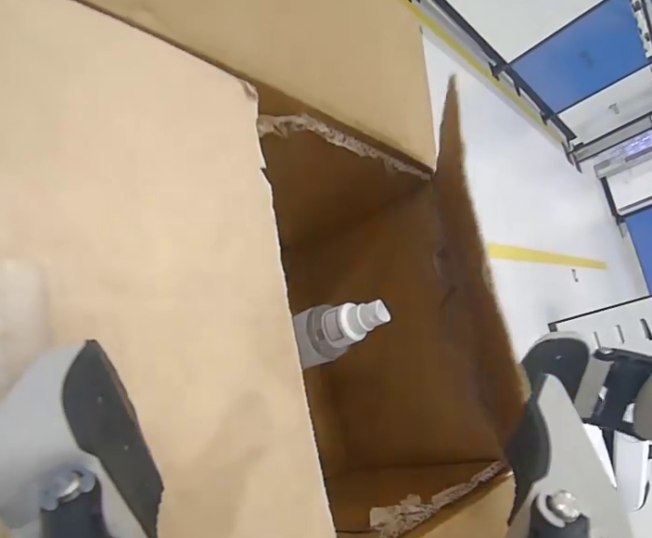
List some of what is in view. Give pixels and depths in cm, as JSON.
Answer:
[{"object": "bottle", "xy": [342, 326], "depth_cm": 27.7}]

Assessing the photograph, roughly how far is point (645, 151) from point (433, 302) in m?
6.04

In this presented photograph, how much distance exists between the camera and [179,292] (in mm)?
162

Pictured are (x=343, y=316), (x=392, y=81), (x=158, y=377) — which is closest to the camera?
(x=158, y=377)

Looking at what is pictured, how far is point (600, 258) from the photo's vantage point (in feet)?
14.19

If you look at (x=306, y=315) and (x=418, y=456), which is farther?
(x=418, y=456)

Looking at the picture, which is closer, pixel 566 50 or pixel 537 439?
pixel 537 439

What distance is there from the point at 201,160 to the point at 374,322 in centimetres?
14.2

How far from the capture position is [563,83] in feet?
13.46

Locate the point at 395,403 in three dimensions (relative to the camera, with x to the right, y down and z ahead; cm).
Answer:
(6.1, 11.6, 37.4)

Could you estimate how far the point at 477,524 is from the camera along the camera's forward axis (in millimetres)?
242

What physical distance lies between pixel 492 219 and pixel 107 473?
290.3cm

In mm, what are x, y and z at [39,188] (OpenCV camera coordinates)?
(-88, -25, 138)

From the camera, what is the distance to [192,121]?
0.20 metres

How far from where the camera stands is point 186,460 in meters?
0.14

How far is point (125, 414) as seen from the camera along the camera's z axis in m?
0.10

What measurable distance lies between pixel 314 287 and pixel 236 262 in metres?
0.25

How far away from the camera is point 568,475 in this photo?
0.274ft
